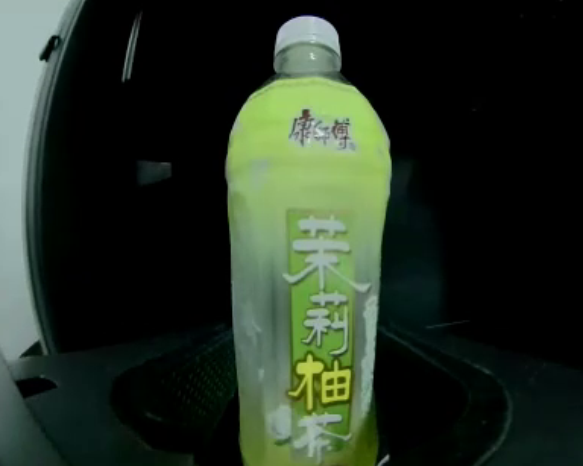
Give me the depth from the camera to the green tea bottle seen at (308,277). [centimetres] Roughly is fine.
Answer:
I'd say 6 cm.
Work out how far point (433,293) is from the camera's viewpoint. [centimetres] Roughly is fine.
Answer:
The camera is 31 cm from point (433,293).
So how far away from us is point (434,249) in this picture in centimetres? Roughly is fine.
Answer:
That's 31 cm.
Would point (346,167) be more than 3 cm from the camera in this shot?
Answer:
Yes.
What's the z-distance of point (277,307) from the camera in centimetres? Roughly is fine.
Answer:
Maybe 6 cm.
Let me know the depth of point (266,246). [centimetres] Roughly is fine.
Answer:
Its depth is about 7 cm.
